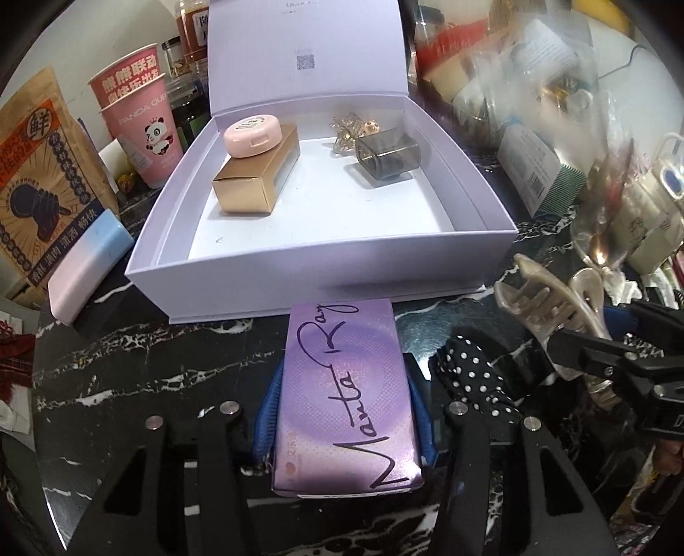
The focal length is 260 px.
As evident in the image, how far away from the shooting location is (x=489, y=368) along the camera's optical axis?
0.12m

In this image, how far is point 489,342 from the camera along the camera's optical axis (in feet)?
0.48

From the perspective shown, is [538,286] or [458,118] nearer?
[538,286]

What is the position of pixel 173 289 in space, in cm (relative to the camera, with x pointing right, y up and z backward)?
(-9.4, 0.0, -12.6)

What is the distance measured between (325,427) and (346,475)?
0.02m

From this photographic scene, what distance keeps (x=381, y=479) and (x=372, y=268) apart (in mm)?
96

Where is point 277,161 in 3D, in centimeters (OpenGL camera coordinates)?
(-5.3, 10.7, -19.7)

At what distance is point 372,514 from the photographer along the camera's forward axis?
99 millimetres

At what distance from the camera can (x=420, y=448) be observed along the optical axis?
7.5cm

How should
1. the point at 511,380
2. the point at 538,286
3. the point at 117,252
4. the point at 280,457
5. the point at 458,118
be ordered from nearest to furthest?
the point at 280,457
the point at 538,286
the point at 511,380
the point at 117,252
the point at 458,118

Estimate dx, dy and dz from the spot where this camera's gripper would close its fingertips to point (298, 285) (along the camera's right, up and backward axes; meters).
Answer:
(-0.022, 0.037, -0.006)

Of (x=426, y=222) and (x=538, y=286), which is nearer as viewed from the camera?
(x=538, y=286)

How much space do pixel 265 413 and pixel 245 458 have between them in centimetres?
1.9

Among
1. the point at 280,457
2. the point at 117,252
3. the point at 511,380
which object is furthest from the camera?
the point at 117,252

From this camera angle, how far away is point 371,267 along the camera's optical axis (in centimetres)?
13.0

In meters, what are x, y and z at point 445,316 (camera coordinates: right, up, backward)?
(0.067, -0.017, -0.158)

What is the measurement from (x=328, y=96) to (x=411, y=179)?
0.13 m

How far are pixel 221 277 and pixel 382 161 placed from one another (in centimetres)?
16.0

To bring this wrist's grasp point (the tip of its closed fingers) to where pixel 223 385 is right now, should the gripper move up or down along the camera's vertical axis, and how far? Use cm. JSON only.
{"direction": "down", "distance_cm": 2.2}

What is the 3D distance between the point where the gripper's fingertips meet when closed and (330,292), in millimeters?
36

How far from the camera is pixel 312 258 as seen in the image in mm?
120

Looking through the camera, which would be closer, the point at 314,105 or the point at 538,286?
the point at 538,286

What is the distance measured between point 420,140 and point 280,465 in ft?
0.92

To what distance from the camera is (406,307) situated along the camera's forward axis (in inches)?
6.39

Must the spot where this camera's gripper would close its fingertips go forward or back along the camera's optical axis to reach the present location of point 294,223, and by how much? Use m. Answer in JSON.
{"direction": "forward", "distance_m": 0.067}

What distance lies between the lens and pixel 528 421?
0.06 m

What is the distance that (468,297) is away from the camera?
16.5cm
